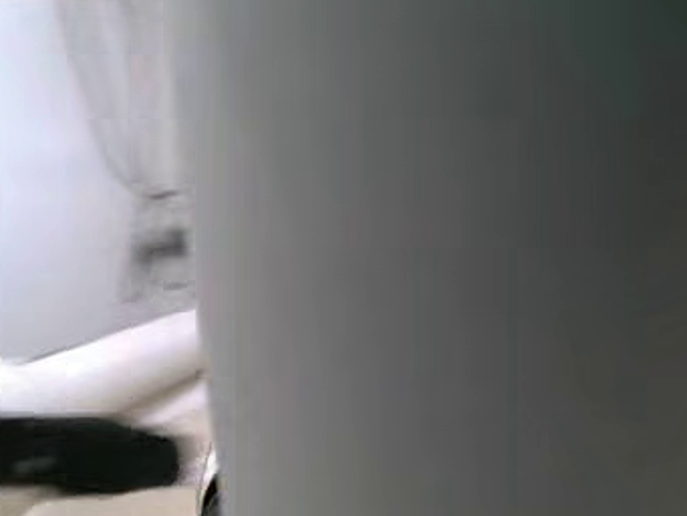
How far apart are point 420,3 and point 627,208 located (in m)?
0.014

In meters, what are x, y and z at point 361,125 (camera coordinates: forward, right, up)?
(0.044, 0.001, 0.007)

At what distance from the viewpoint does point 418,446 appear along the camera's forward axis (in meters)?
0.048

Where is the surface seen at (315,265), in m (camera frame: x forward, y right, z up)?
(0.048, -0.002, 0.000)

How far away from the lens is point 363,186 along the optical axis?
0.045 m

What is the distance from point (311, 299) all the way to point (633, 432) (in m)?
0.020

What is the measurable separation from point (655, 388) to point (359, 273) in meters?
0.017

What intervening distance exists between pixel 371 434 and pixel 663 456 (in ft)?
0.056

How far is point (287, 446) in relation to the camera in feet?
0.174

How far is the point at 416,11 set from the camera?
0.041 meters

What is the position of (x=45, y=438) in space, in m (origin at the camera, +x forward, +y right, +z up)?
(0.236, -0.086, -0.052)

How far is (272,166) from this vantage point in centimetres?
4.8

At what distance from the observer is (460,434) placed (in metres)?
0.046

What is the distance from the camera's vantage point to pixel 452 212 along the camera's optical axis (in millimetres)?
43

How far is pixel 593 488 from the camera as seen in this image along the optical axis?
0.148ft

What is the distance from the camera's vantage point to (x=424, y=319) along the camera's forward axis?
45mm
